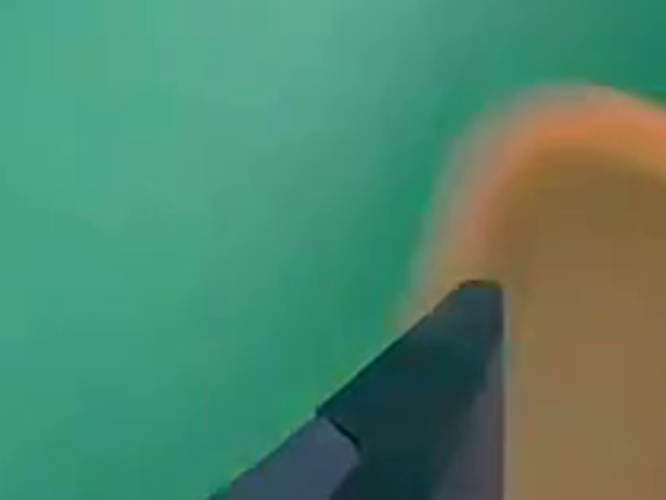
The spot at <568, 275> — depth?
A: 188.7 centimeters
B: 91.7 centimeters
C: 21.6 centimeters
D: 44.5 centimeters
C
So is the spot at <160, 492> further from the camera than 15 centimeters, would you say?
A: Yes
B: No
A
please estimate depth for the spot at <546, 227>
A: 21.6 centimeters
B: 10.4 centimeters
A
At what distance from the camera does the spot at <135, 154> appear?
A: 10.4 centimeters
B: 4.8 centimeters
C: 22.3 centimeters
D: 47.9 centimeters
C
